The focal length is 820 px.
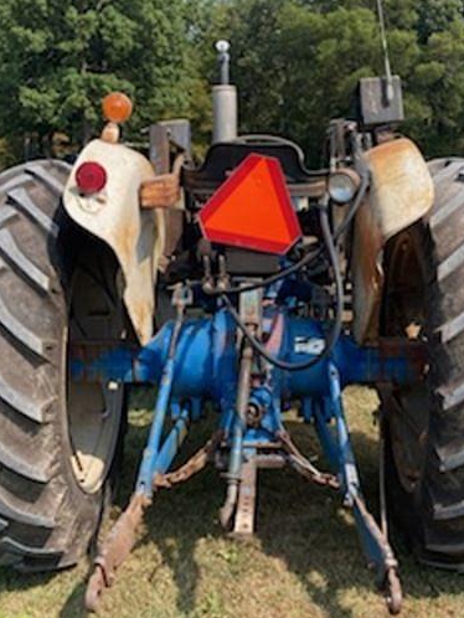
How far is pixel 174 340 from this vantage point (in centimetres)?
295

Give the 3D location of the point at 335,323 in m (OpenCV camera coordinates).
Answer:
(0.34, 0.05, 2.70)

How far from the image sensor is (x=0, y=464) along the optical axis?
261 cm

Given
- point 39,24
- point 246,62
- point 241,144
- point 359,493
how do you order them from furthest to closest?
point 246,62 > point 39,24 > point 241,144 > point 359,493

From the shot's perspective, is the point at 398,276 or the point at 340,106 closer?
the point at 398,276

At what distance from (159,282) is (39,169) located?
3.30ft

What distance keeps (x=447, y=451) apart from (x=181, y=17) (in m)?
38.2

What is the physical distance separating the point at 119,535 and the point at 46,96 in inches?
1343

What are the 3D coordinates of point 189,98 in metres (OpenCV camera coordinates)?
(-2.00, -9.85, 38.27)

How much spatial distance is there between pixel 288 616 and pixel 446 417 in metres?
0.81

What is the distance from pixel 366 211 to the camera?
2.81 meters

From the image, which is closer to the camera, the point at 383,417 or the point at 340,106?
the point at 383,417

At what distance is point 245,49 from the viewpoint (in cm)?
4293

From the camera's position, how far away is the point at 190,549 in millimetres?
3076

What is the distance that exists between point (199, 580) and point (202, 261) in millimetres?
1533

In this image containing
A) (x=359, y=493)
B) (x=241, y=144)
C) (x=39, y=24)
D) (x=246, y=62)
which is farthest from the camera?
(x=246, y=62)

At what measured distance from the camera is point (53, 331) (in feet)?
9.08

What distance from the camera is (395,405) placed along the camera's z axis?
352cm

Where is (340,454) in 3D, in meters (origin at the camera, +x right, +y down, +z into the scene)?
(0.35, 0.47, 2.68)

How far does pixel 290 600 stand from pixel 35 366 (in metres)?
1.14

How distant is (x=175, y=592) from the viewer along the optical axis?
281cm

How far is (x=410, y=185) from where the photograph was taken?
2643 millimetres

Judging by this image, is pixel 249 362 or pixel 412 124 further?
pixel 412 124
